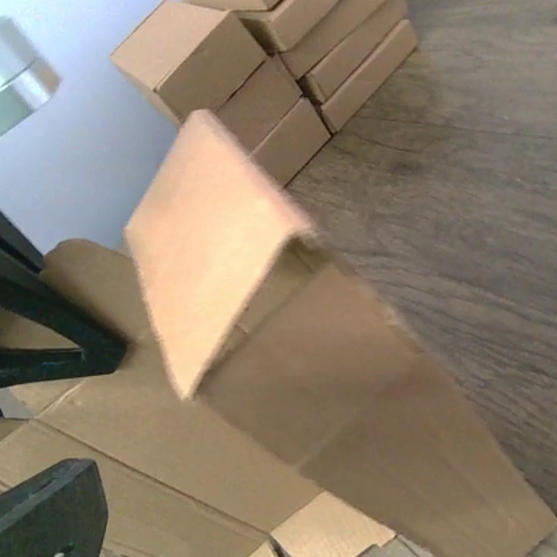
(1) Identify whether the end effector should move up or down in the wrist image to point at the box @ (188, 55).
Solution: up
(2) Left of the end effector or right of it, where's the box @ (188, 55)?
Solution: left
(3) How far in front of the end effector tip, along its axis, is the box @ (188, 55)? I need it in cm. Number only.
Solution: 41.6
